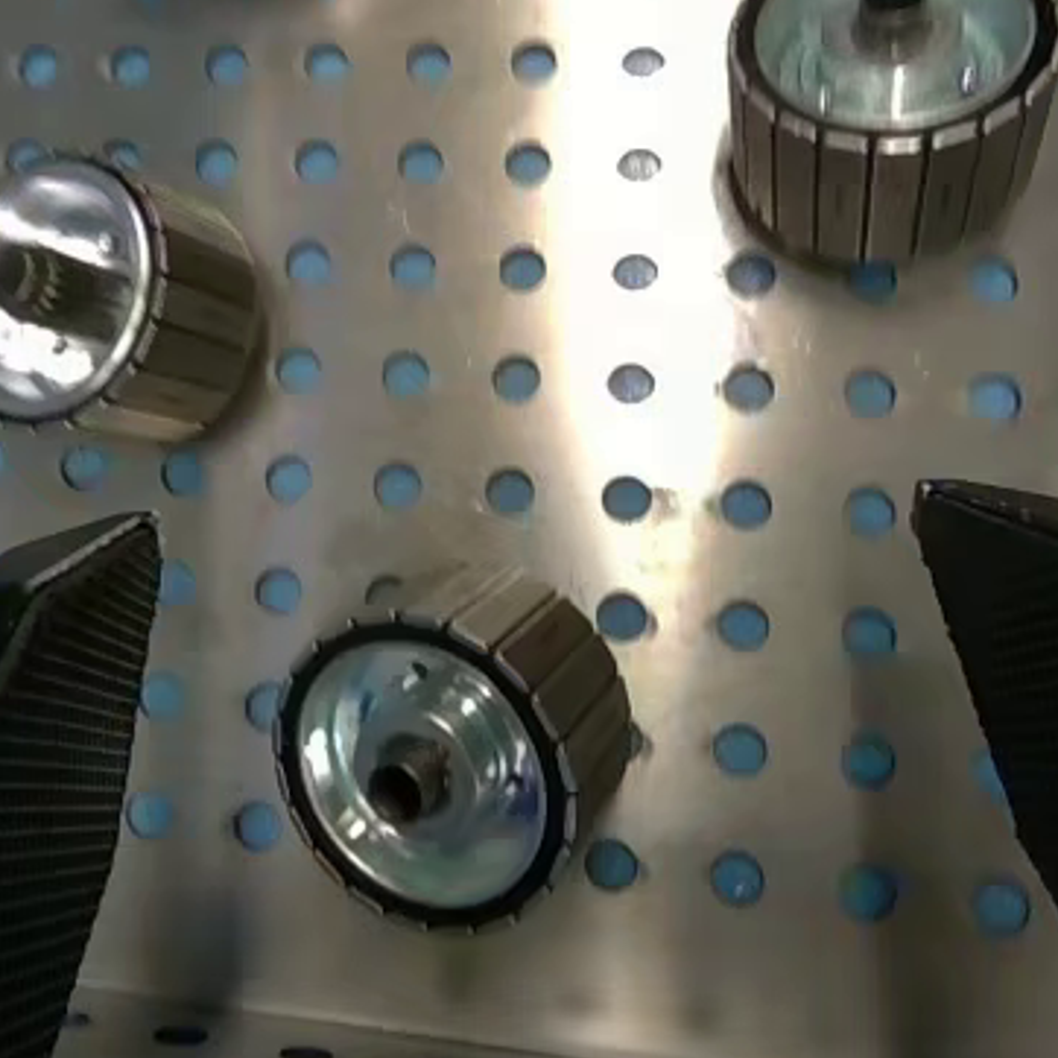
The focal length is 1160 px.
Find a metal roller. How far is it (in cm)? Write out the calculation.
Pixel: (451, 735)
Edges: (314, 853), (603, 643)
Size in pixels = √((603 − 314)² + (853 − 643)²) = 357 px
True size ≈ 3.8 cm
Distance = focal length × true size ÷ size in pixels = 1160 × 3.8 ÷ 357 = 12.3 cm
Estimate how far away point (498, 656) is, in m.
0.11
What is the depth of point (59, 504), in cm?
15.6
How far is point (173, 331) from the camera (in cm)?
14.0
